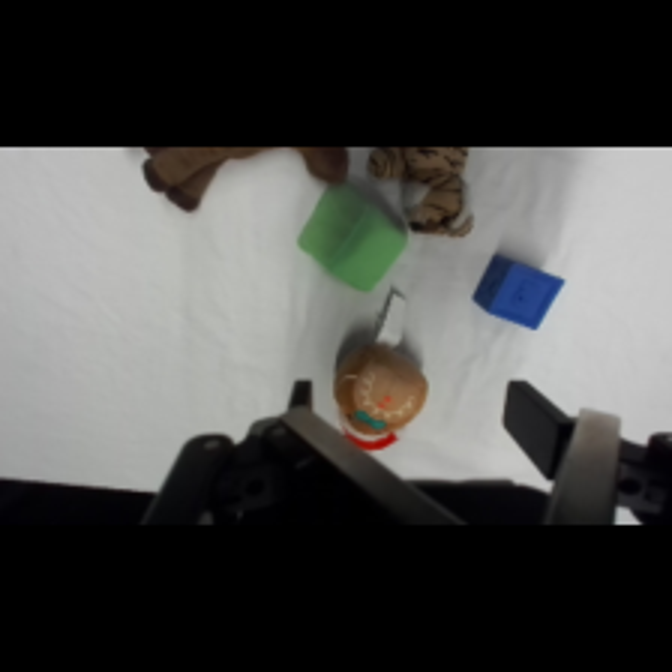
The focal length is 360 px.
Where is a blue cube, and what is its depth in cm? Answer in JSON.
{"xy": [508, 289], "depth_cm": 35.2}
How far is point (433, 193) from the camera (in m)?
0.335
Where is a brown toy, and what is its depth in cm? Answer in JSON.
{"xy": [442, 211], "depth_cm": 33.8}
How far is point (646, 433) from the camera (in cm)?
45.8
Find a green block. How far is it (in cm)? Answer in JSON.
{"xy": [358, 244], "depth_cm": 35.2}
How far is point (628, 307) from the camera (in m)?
0.404
